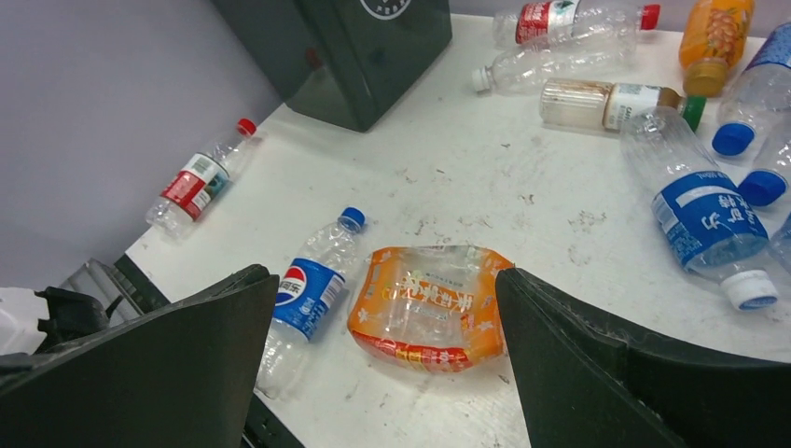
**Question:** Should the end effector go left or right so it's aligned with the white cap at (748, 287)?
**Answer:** right

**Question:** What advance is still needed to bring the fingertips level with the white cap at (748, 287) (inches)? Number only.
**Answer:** 3.0

